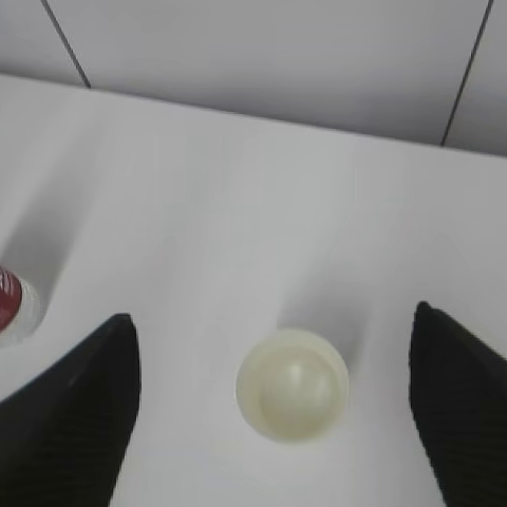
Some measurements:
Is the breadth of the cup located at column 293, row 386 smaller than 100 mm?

Yes.

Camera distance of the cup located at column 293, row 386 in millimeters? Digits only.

361

